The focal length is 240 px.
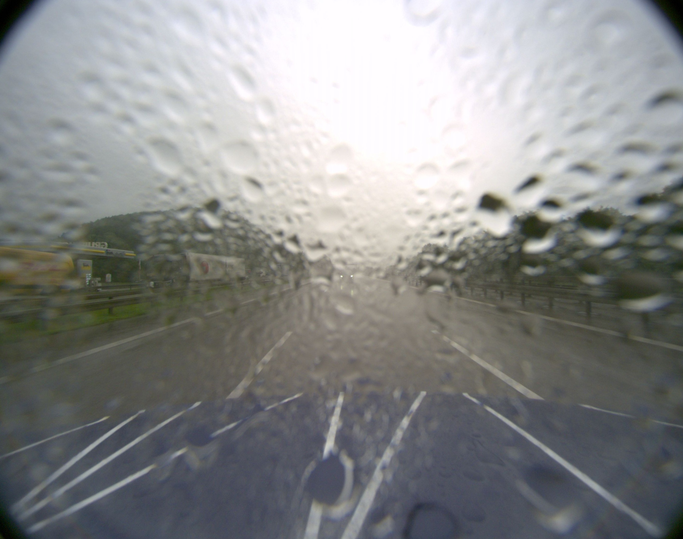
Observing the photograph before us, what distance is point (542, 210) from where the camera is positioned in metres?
40.5

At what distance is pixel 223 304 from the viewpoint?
13231 millimetres

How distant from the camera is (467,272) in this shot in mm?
59146

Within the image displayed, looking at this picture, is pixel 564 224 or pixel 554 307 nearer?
pixel 554 307

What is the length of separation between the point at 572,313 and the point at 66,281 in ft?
79.4

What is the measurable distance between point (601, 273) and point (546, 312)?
3002 centimetres

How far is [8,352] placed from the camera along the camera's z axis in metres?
5.74

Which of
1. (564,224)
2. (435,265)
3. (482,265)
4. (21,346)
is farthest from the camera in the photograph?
(435,265)

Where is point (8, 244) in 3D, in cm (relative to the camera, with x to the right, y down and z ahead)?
(-3674, -307, 2632)

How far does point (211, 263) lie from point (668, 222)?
4734 cm

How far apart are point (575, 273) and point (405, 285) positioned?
2484 centimetres

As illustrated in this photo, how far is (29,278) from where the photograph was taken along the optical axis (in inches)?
478

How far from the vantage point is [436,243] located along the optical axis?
77.7 metres

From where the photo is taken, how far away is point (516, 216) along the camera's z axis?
44.6 meters

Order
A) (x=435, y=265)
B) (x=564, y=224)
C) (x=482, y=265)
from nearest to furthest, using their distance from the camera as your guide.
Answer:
1. (x=564, y=224)
2. (x=482, y=265)
3. (x=435, y=265)

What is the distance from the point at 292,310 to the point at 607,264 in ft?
122

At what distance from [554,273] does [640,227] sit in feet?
32.1

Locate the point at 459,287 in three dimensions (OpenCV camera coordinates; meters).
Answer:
(7.09, 0.95, 14.58)

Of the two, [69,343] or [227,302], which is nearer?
[69,343]

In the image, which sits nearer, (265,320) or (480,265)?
(265,320)

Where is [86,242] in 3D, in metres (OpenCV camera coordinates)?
(-37.97, -4.34, 35.48)

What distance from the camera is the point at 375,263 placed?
2.84m

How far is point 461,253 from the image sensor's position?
202 ft
